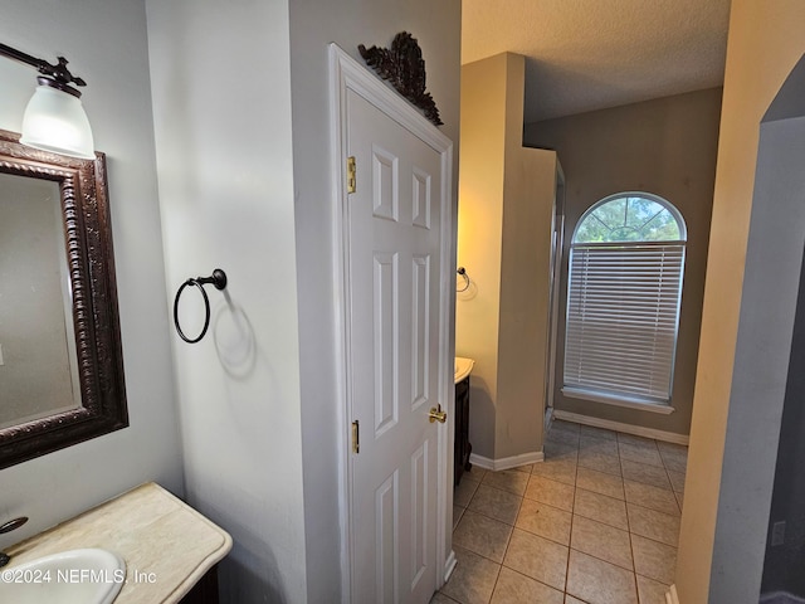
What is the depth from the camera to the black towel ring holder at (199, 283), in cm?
91.4
